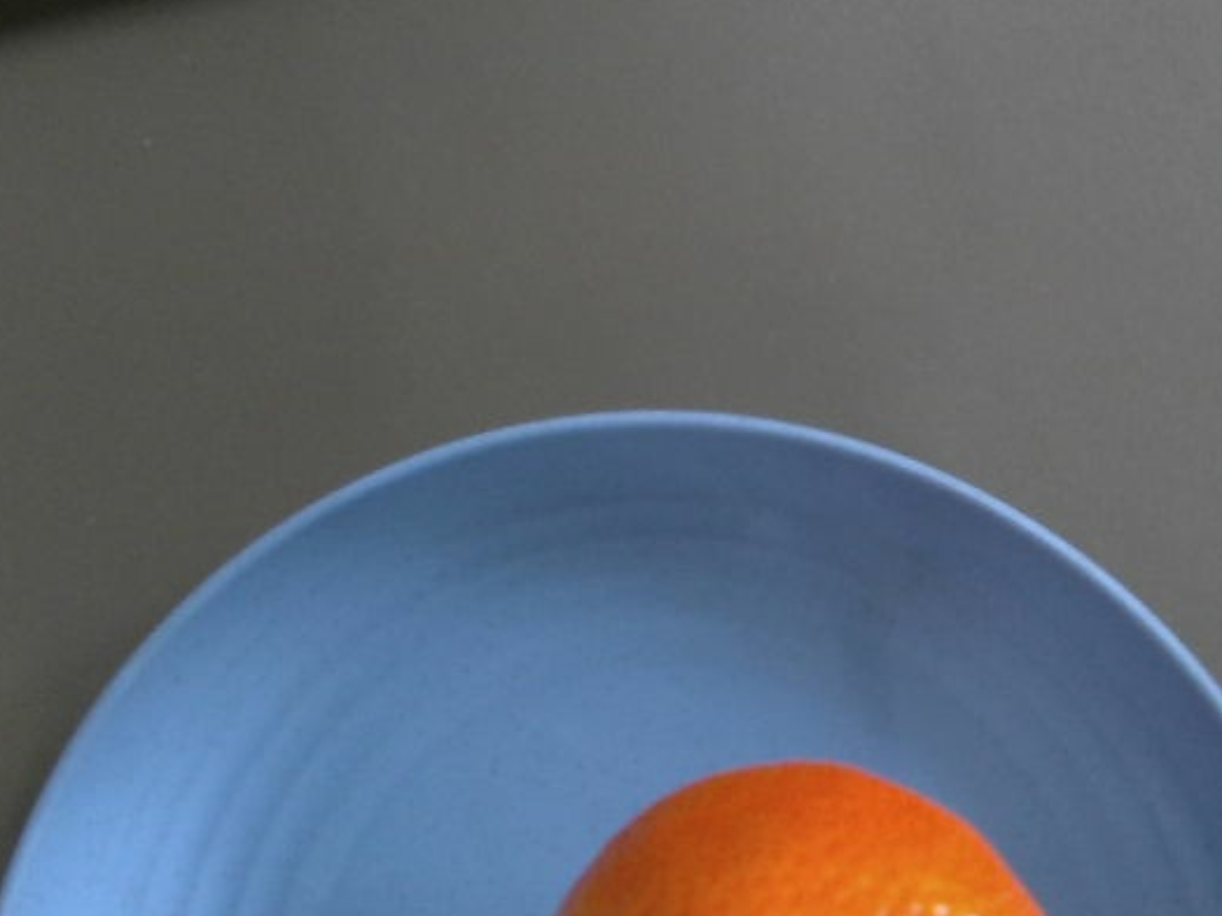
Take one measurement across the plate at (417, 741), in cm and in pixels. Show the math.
Actual size: about 18.2 cm
Edges: (106, 692), (1218, 692)
Size in the image = 1218 - 106 = 1112 px
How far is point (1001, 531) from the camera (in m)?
0.18
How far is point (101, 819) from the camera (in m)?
0.18
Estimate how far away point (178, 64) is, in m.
0.22
